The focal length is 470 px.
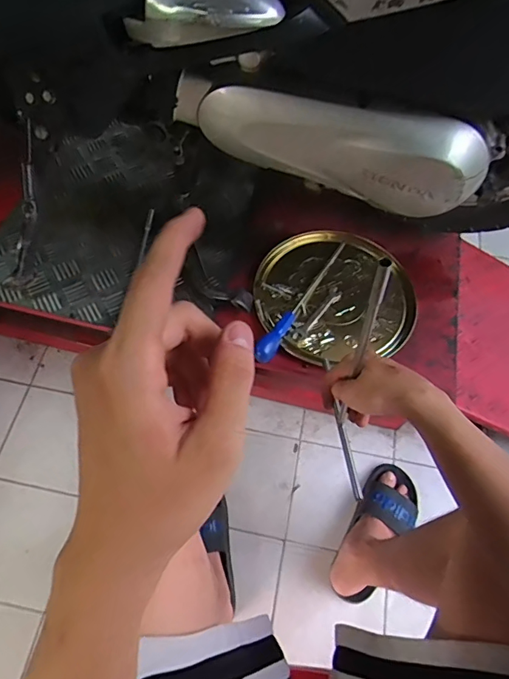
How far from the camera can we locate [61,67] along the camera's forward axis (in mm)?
511

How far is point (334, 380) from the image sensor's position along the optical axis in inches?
21.62

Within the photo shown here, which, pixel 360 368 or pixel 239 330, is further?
pixel 360 368

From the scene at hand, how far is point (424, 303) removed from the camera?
80.4cm

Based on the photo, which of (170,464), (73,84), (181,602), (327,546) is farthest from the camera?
(327,546)

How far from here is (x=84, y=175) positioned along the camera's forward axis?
89.2cm

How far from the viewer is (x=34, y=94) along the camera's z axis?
543 millimetres

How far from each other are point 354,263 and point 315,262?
0.07 m

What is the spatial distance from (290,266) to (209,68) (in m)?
0.34

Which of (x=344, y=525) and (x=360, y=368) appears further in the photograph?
(x=344, y=525)

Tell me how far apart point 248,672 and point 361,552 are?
38.4 centimetres

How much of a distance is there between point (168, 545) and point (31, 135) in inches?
21.03

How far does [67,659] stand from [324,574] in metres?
0.77

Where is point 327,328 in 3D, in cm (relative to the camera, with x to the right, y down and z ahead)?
(11.5, -1.8, 74.6)

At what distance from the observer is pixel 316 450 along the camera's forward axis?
0.98 m

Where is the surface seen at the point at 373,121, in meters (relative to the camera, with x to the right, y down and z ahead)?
(0.129, -0.237, 0.510)

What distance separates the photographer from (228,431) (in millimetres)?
196

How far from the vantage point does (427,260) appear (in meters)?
0.85

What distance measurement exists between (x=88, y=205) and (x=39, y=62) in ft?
1.10

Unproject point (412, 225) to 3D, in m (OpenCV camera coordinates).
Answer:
(0.266, -0.192, 0.792)

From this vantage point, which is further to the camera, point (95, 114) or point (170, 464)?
point (95, 114)

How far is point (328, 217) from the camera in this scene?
2.767 feet

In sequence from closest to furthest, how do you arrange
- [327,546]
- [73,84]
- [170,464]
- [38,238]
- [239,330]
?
1. [170,464]
2. [239,330]
3. [73,84]
4. [38,238]
5. [327,546]
